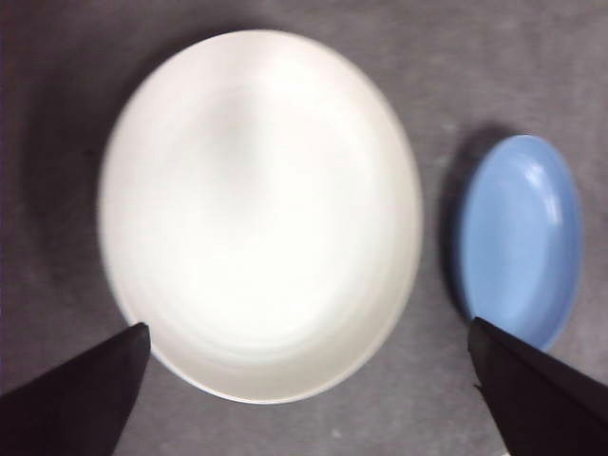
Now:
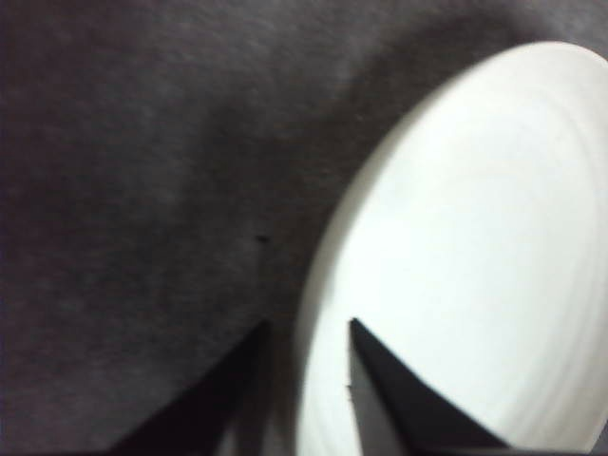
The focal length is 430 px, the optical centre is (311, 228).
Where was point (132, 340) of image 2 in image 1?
[3, 208]
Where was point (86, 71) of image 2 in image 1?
out of view
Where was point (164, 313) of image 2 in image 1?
[24, 194]
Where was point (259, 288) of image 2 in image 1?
[92, 185]
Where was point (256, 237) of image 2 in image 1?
[84, 153]
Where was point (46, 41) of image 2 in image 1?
out of view
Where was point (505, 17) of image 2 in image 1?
[261, 24]
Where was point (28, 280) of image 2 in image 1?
out of view
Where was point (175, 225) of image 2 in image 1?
[27, 139]
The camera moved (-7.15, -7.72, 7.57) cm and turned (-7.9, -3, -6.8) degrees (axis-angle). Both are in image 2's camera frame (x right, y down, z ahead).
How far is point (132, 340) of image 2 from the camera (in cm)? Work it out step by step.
In image 1: (3, 208)
Lens distortion: small
Without the rotation = (3, 208) rotated by (7.9, 3, 6.8) degrees = (38, 115)
Parallax in y = 115 - 340 = -225 px
Pixels from centre = 115 - 228 = -113 px
Depth = (focal length * move down - pixels from centre * move ahead) / parallax = (430 * (-7.72) - (-113) * 7.57) / (-225) = (-3319.6 - (-855.41)) / (-225) = -2464.19 / (-225) = 11.0 cm
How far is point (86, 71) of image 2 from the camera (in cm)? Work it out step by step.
In image 1: out of view, so can't triangulate
Depth ≈ 9.4 cm
